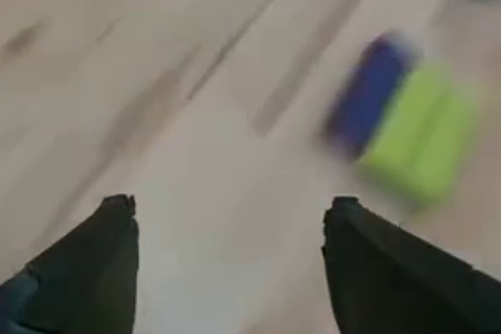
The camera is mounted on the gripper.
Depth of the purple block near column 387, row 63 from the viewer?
Somewhere near 32.3 cm.
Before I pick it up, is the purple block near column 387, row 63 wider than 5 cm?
No
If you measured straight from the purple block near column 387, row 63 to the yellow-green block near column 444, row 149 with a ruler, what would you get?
5.9 cm or so.
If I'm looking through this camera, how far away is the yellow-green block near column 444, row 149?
The depth is 31.8 cm.
